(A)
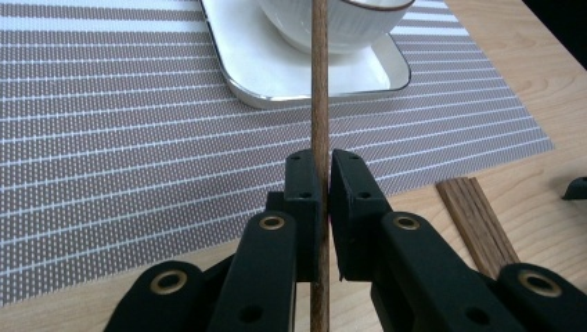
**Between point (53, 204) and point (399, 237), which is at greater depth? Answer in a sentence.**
Point (53, 204) is more distant.

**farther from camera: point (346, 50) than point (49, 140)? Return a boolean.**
True

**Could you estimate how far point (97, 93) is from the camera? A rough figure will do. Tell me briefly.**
About 17 cm.

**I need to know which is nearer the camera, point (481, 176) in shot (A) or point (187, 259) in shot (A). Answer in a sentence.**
That's point (187, 259) in shot (A).

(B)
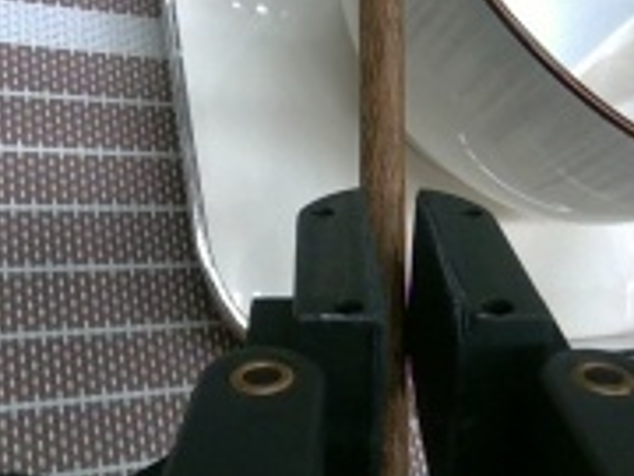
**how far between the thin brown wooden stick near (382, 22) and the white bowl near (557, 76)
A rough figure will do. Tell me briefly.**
Approximately 4 cm.

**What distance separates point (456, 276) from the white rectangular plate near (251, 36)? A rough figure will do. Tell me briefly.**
Roughly 12 cm in a straight line.

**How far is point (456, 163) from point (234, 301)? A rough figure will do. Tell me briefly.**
Roughly 6 cm in a straight line.

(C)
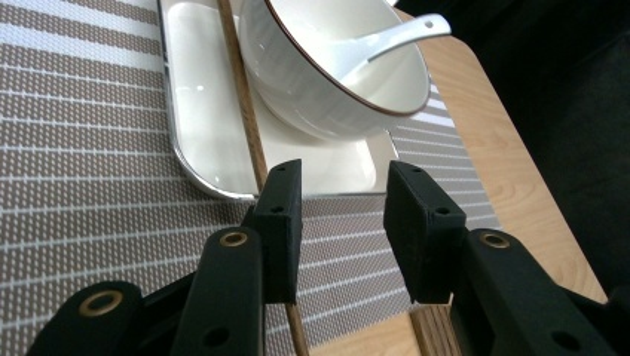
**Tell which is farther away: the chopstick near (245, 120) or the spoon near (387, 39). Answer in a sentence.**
That's the spoon.

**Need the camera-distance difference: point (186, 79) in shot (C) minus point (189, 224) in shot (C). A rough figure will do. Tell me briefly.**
About 3 cm.

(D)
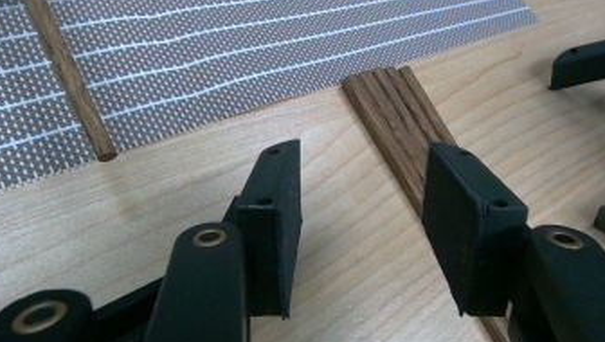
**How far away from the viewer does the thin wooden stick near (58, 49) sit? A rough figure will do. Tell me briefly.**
About 11 cm.

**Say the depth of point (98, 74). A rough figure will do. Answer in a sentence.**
Point (98, 74) sits about 13 cm away.

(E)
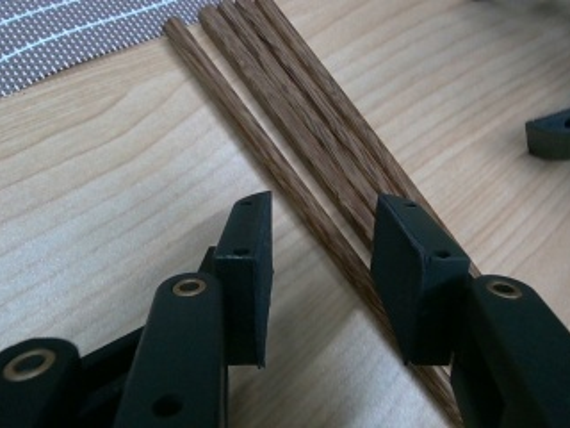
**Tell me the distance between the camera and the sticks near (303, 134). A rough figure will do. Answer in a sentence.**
Its depth is about 12 cm.

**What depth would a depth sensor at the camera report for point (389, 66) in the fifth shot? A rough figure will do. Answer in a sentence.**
The camera is 15 cm from point (389, 66) in the fifth shot.

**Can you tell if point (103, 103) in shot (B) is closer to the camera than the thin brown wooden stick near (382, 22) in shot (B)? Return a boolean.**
False

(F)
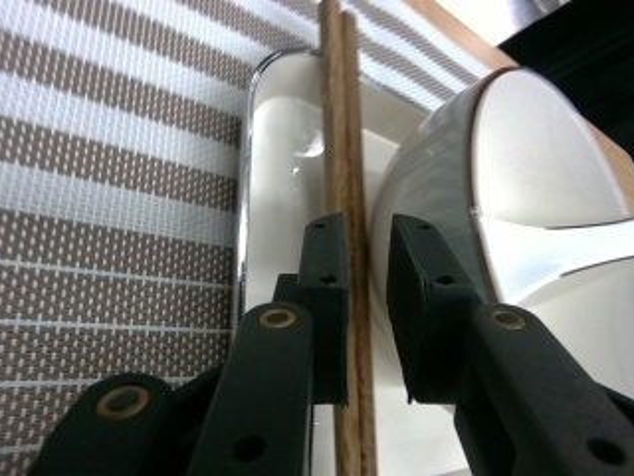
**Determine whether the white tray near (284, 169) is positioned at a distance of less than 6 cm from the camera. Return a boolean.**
False

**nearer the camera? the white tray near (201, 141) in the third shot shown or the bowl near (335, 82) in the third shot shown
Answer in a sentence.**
The closer one is the bowl.

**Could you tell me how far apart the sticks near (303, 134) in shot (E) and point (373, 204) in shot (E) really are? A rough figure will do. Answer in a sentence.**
I get 3 cm.

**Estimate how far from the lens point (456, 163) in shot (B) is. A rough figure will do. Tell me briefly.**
Looks like 16 cm.

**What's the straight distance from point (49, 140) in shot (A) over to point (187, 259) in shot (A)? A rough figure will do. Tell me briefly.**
Roughly 9 cm in a straight line.

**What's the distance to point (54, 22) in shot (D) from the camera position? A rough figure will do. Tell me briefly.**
Approximately 11 cm.

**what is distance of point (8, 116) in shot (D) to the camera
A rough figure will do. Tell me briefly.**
About 12 cm.

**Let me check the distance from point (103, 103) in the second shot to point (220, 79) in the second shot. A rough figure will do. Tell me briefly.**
Roughly 3 cm in a straight line.

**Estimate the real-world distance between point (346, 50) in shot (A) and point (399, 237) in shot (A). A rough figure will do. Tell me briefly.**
About 17 cm.

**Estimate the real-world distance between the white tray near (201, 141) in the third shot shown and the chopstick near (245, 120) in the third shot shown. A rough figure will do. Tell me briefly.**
Roughly 3 cm.

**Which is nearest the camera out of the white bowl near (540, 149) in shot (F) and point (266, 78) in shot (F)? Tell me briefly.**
Looks like point (266, 78) in shot (F).

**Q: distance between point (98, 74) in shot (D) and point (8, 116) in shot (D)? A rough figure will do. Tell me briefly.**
Best guess: 3 cm.

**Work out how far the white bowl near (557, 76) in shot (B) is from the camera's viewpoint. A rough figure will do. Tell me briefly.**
Estimated at 13 cm.

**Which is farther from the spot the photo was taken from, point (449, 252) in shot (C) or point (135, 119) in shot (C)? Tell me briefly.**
Point (135, 119) in shot (C), I'd say.

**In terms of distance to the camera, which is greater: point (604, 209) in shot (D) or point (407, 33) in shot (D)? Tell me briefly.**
point (407, 33) in shot (D)

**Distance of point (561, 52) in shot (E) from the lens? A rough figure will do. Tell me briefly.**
Maybe 17 cm.

